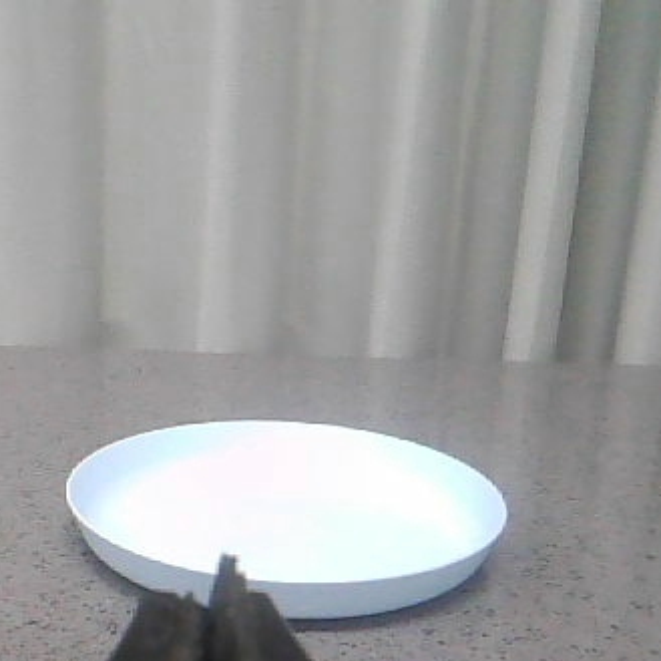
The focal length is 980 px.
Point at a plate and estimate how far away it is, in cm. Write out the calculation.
Position in the image: (340, 521)
Endpoints: (72, 510), (501, 529)
Apparent span = sqrt((501 - 72)^2 + (529 - 510)^2) = 429 px
Real span: about 17.5 cm
Depth = focal length * real span / apparent span = 980 * 17.5 / 429 = 40.0 cm
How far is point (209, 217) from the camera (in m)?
0.723
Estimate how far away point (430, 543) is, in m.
0.418
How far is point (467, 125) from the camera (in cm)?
71.6
